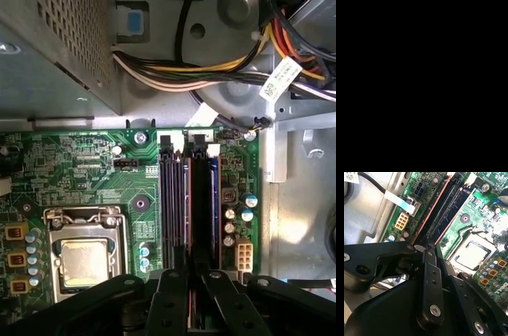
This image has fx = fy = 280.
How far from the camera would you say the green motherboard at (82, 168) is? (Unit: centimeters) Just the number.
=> 18.1
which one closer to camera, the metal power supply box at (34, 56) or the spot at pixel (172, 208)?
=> metal power supply box at (34, 56)
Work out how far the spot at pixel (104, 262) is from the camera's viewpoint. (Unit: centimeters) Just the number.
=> 18.2
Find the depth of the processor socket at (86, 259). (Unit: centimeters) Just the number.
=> 18.1
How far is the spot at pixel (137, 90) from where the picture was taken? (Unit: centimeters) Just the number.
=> 18.7
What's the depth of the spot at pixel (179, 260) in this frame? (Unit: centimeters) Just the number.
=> 14.2
